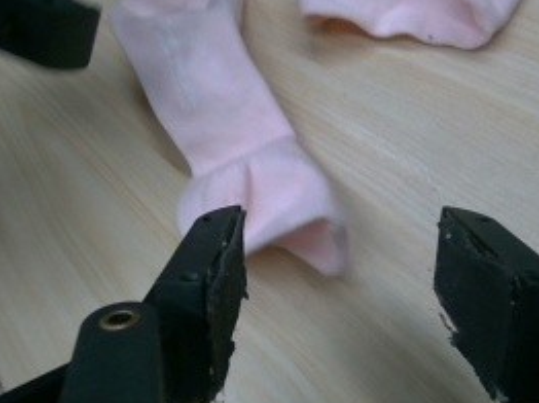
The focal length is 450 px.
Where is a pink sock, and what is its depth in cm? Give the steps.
Position in the image: (445, 5)
Endpoints: (301, 8), (513, 8)
Size in the image = 513 − 301 = 212 px
True size ≈ 8.1 cm
Distance = focal length × true size ÷ size in the image = 450 × 8.1 ÷ 212 = 17.2 cm
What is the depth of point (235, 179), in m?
0.150
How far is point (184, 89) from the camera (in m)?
0.174
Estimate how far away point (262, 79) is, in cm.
17.4
